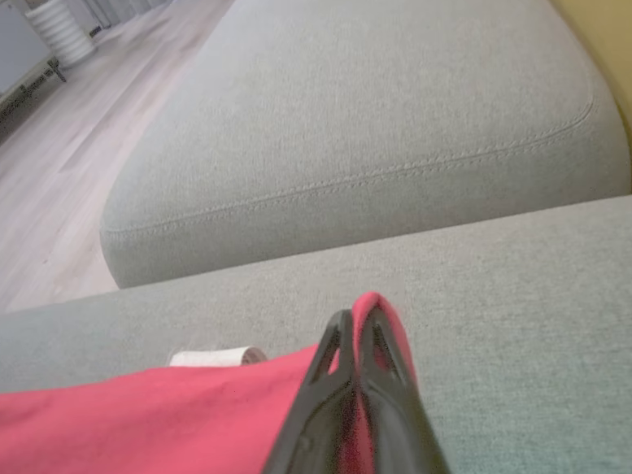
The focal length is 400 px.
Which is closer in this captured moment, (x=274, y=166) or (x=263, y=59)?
(x=274, y=166)

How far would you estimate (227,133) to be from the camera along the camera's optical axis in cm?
44.3

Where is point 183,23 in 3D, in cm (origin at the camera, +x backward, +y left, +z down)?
(-258.3, 76.8, -123.9)

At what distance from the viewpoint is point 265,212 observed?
1.260 feet

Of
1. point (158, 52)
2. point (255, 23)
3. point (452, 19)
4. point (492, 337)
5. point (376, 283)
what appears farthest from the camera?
point (158, 52)

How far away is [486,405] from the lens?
0.143 meters

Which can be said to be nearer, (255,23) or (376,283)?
(376,283)

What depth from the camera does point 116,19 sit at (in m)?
3.422

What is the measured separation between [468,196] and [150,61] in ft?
7.676

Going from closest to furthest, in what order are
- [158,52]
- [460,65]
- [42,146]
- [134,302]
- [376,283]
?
[376,283] < [134,302] < [460,65] < [42,146] < [158,52]

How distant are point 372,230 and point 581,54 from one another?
0.247m

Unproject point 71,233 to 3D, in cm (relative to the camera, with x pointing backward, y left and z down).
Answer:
(-124.7, 71.6, -0.5)

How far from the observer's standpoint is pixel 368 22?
0.502 metres

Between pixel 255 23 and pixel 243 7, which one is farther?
pixel 243 7

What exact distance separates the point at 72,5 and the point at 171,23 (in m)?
1.095

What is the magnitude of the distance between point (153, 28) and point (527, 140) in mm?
3025

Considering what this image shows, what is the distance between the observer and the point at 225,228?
0.399 m

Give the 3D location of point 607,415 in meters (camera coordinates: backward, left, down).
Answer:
(-0.126, -0.104, 0.063)

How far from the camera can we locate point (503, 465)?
4.93 inches

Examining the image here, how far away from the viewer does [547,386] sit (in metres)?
0.141

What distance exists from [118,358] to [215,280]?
0.079m

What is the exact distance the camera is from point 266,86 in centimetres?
47.5

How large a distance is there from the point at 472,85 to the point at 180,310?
301 millimetres
